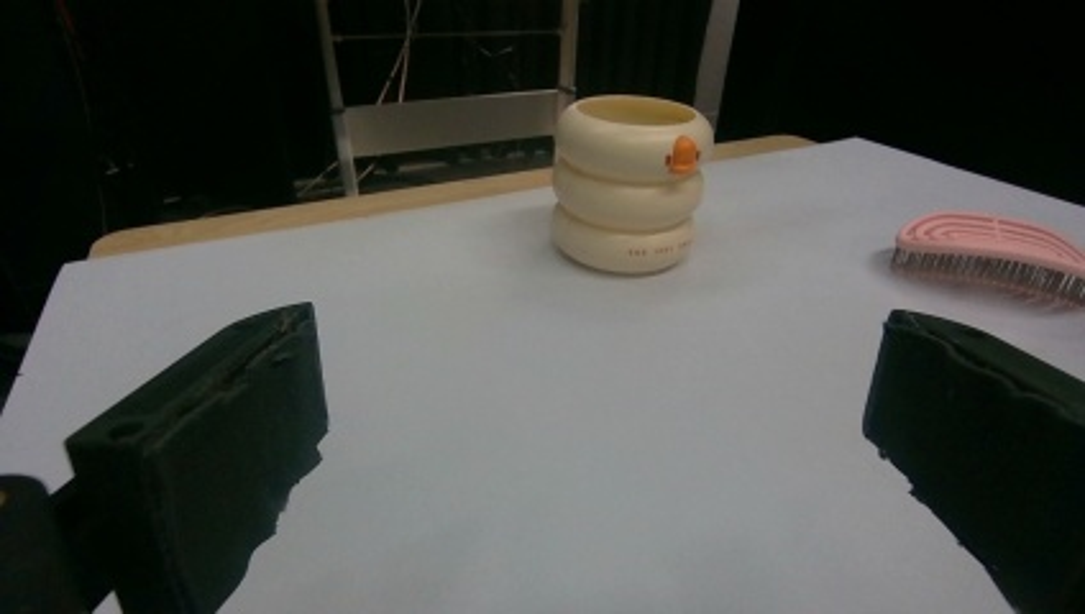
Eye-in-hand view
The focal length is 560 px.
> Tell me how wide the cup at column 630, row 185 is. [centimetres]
Around 9.6 centimetres across.
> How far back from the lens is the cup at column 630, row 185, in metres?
Around 0.341 metres.
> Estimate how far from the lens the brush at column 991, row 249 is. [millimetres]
Looks like 362 millimetres.
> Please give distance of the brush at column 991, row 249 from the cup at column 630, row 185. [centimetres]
Best guess: 24.5 centimetres.
